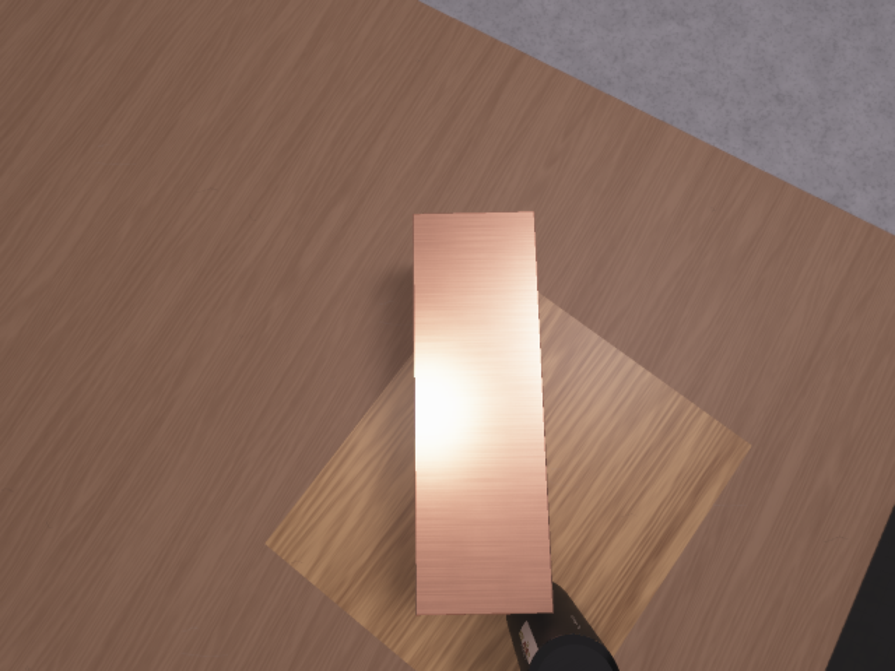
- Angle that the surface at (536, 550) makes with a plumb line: 90°
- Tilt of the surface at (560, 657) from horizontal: 1°
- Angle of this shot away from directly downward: 10°
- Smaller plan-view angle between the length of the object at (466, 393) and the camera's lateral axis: 89°
